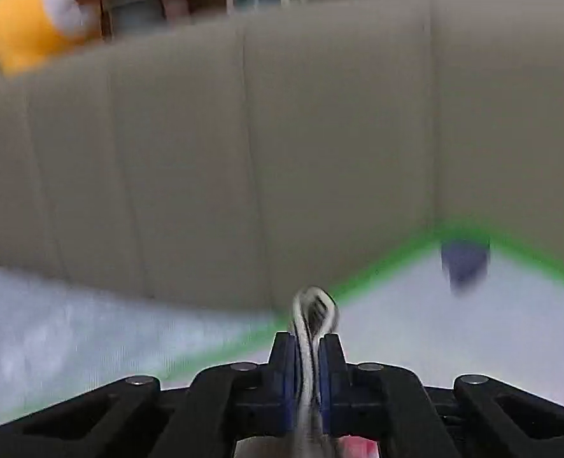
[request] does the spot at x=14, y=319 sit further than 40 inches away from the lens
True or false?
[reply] False.
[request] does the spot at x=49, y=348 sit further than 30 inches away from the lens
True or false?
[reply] False.
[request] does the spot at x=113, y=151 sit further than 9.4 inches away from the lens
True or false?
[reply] True.
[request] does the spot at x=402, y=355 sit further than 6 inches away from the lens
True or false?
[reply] True.
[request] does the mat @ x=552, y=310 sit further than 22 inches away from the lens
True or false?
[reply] False.
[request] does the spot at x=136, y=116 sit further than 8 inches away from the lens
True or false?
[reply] True.
